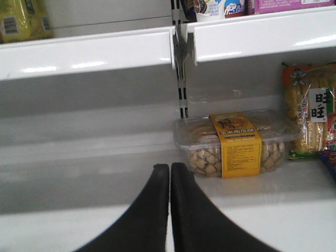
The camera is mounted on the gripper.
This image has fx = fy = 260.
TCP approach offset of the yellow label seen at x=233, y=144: 12.5 in
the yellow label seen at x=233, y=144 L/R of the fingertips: right
